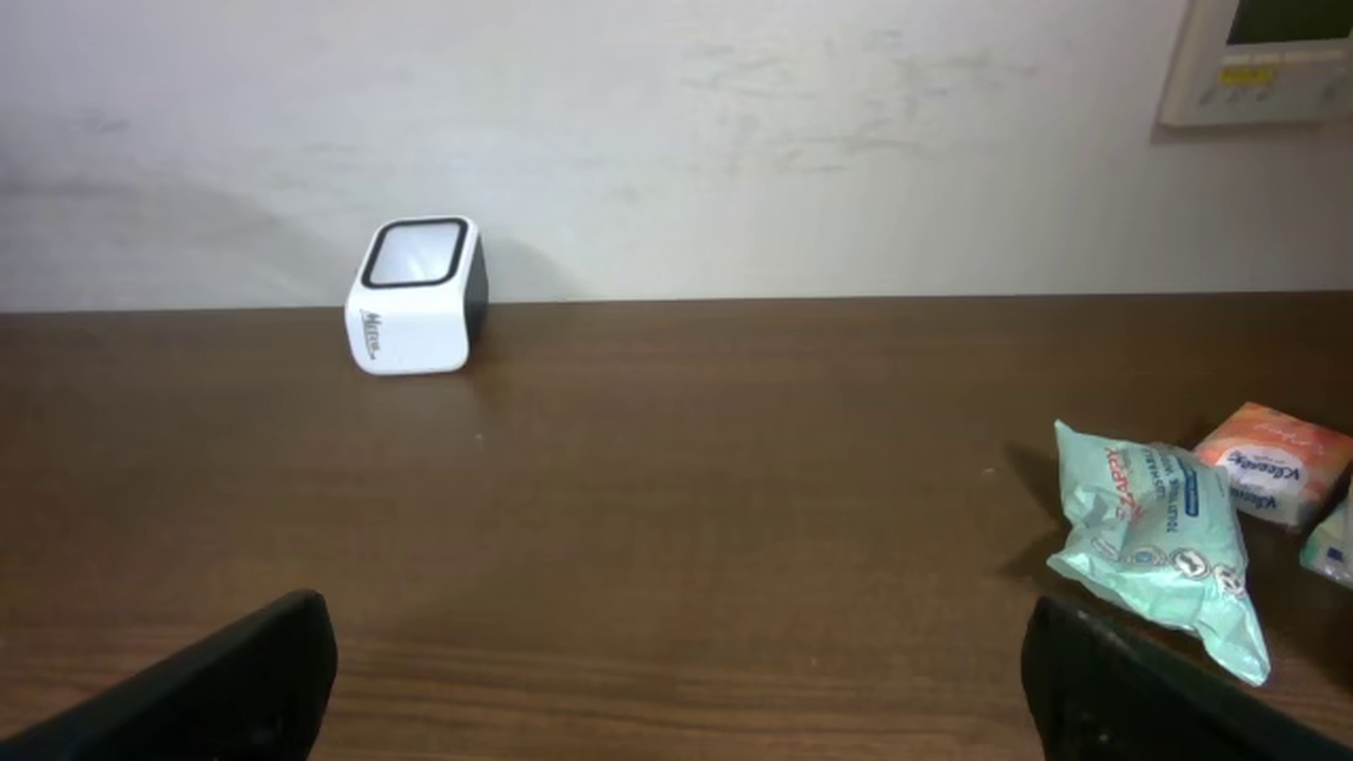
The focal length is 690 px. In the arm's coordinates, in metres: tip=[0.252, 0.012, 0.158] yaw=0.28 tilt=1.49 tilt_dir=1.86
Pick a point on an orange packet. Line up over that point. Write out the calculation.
Orange packet: at (1284, 457)
Going straight down, the gripper lands: below the image
Offset right in the image: about 0.305 m
Offset up in the image: about 0.220 m
Image right, in the arm's axes = (cos(yaw), sin(yaw)) = (cos(0.28), sin(0.28)) = (0.961, 0.276)
Image up, in the arm's axes = (-sin(yaw), cos(yaw)) = (-0.276, 0.961)
Move = offset right * image right + offset up * image up = 0.305 * (0.961, 0.276) + 0.220 * (-0.276, 0.961) = (0.232, 0.296) m
Target = tip + move = (0.252, 0.012) + (0.232, 0.296) = (0.484, 0.308) m
Length of the move = sqrt(0.232^2 + 0.296^2) = 0.376 m
Lined up already (within 0.02 m)? 0.376 >= 0.02, so no
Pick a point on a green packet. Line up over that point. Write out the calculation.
Green packet: at (1153, 552)
Going straight down, the gripper lands: below the image
Offset right in the image: about 0.195 m
Offset up in the image: about 0.151 m
Image right, in the arm's axes = (cos(yaw), sin(yaw)) = (cos(0.28), sin(0.28)) = (0.961, 0.276)
Image up, in the arm's axes = (-sin(yaw), cos(yaw)) = (-0.276, 0.961)
Move = offset right * image right + offset up * image up = 0.195 * (0.961, 0.276) + 0.151 * (-0.276, 0.961) = (0.146, 0.199) m
Target = tip + move = (0.252, 0.012) + (0.146, 0.199) = (0.398, 0.211) m
Length of the move = sqrt(0.146^2 + 0.199^2) = 0.247 m
Lined up already (within 0.02 m)? 0.247 >= 0.02, so no
